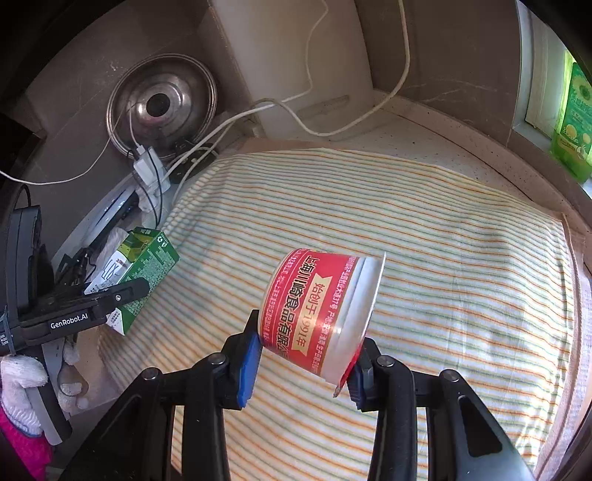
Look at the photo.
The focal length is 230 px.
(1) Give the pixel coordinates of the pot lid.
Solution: (162, 107)
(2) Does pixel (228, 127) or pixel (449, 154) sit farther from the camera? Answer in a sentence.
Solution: I'd go with pixel (228, 127).
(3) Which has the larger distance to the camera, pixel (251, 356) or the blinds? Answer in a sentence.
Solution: This photo doesn't show any blinds.
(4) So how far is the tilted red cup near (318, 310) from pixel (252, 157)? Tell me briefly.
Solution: About 14.4 inches.
